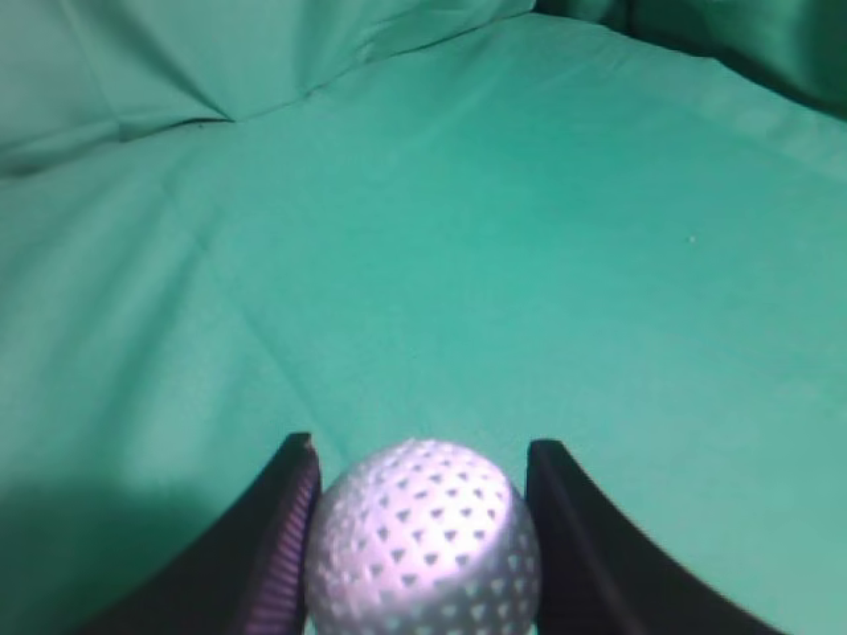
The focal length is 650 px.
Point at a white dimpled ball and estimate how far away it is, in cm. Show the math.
Position in the image: (424, 535)
Opposite edges: (311, 537), (536, 537)
Size in the image = 536 − 311 = 225 px
True size ≈ 3.4 cm
Distance = focal length × true size / size in the image = 650 × 3.4 / 225 = 9.8 cm
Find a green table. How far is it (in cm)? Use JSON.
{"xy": [530, 237], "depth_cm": 32.5}
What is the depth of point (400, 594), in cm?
8.8
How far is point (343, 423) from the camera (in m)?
0.25
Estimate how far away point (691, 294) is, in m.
0.29
